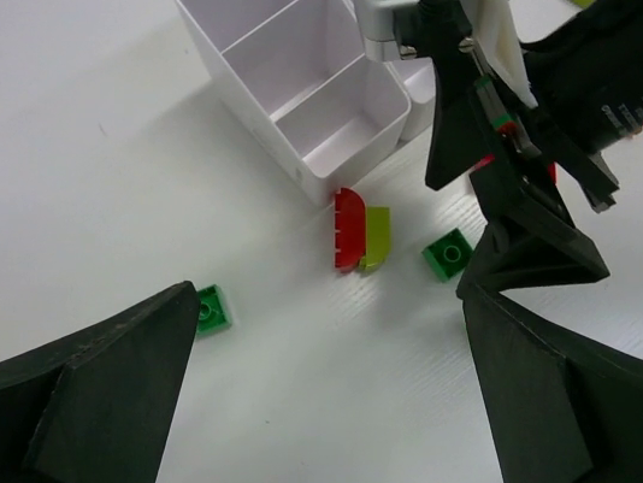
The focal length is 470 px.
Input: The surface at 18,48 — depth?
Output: approximately 0.437 m
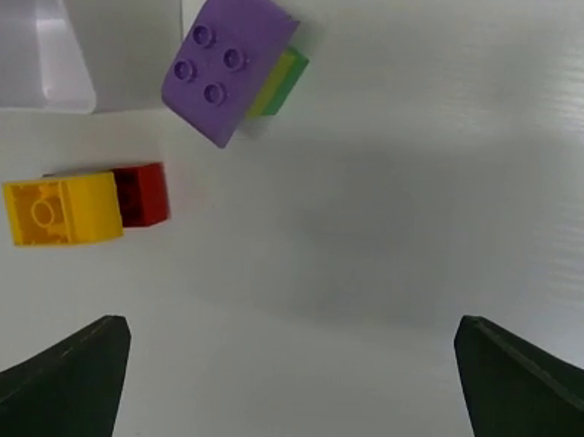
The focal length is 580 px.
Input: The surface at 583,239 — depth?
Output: approximately 0.249 m
